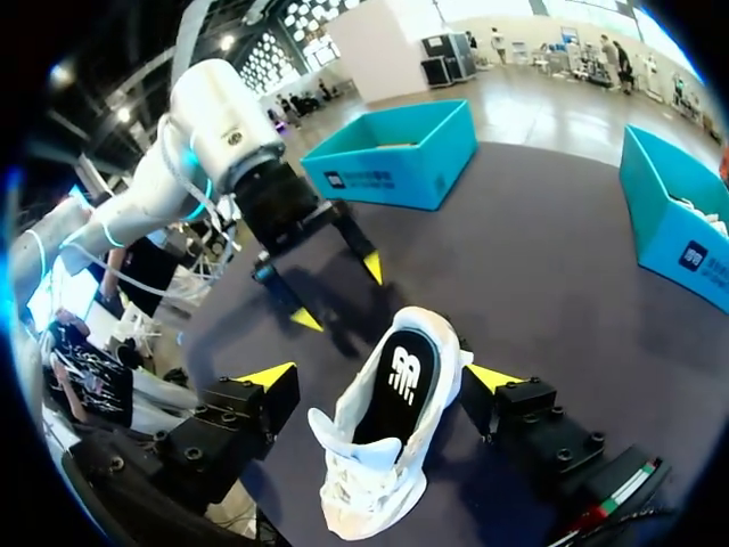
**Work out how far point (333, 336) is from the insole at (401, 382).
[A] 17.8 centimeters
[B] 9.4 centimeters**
A

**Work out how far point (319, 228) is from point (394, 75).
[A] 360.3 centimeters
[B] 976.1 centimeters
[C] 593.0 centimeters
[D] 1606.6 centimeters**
C

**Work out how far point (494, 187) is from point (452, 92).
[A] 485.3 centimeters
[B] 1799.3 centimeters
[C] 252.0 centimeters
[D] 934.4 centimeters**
A

